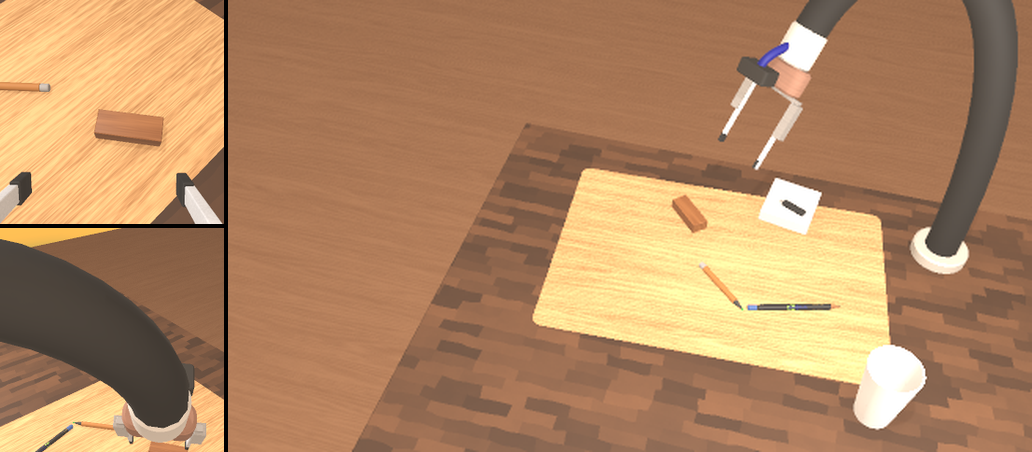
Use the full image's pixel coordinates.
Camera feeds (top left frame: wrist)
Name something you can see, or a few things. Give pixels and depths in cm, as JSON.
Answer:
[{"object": "pen", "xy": [10, 86], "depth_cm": 28.8}, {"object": "block", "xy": [129, 127], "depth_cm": 24.6}]

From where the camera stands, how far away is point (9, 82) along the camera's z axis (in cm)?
29.1

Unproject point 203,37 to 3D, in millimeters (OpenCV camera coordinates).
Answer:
(121, -98, 313)

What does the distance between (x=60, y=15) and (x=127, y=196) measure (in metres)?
0.262

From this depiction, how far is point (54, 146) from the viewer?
263mm

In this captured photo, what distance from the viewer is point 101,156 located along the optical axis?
25.5 centimetres

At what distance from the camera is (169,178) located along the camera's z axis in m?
0.240

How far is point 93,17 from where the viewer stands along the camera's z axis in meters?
0.339

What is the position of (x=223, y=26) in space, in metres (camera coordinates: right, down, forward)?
(0.149, -0.114, 0.319)

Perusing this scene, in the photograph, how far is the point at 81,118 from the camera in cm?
27.5

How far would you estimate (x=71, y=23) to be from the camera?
1.106ft

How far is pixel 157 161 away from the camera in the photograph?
24.8cm
